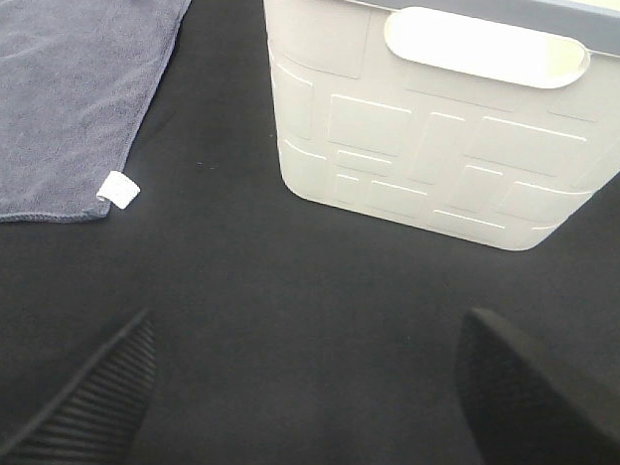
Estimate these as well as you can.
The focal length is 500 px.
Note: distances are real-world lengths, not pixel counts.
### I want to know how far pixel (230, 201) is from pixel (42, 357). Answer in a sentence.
It comes to 163 mm.

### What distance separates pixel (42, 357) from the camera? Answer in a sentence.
It's about 317 mm away.

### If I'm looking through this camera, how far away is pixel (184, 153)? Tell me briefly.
Depth: 411 mm.

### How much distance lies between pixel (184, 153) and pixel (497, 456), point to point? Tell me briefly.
About 358 mm apart.

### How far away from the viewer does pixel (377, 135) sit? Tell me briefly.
299 mm from the camera.

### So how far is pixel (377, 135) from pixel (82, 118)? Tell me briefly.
Close to 269 mm.

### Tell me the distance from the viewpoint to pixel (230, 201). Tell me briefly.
Looks like 387 mm.

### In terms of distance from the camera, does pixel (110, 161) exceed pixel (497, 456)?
yes

